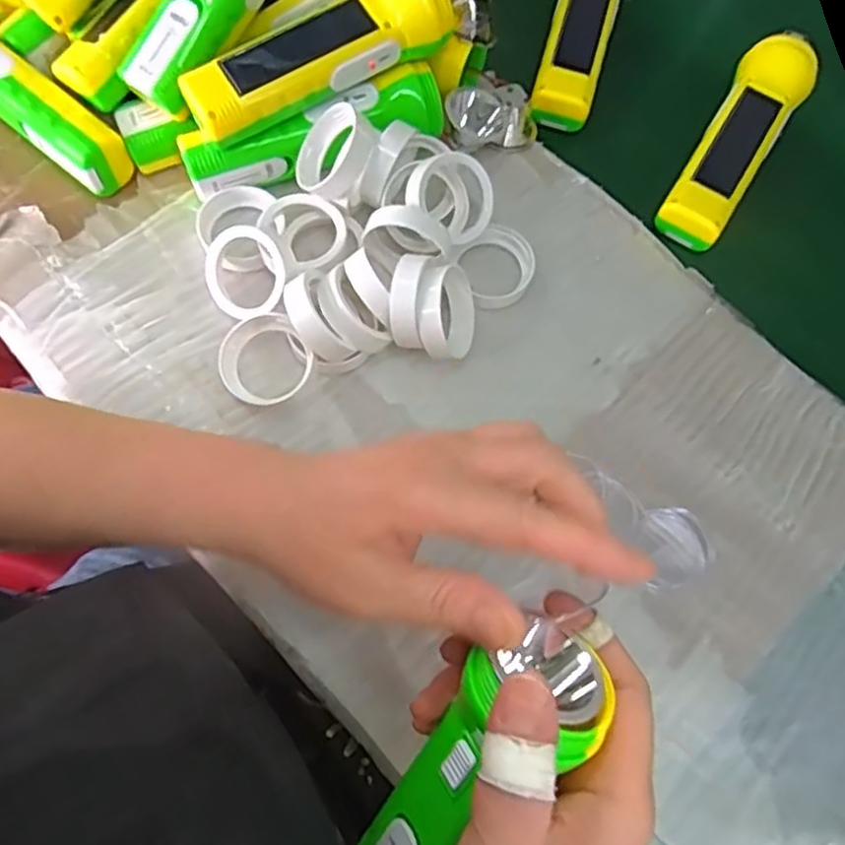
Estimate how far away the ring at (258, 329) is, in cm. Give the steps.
Edges: (217, 360), (315, 360)
True size ~ 5.6 cm
Apparent size = 315 - 217 = 98 px
Focal length ~ 690 px
Distance from the camera = focal length * true size / apparent size = 690 * 5.6 / 98 = 39.4 cm
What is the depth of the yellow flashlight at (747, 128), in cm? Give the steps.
Edges: (802, 35), (672, 240)
True size ~ 15.7 cm
Apparent size = sqrt((802 - 672)**2 + (240 - 35)**2) = 243 px
Distance from the camera = focal length * true size / apparent size = 690 * 15.7 / 243 = 44.6 cm
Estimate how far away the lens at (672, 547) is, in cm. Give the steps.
Edges: (671, 507), (671, 587)
True size ~ 4.4 cm
Apparent size = 587 - 507 = 80 px
Distance from the camera = focal length * true size / apparent size = 690 * 4.4 / 80 = 38.0 cm
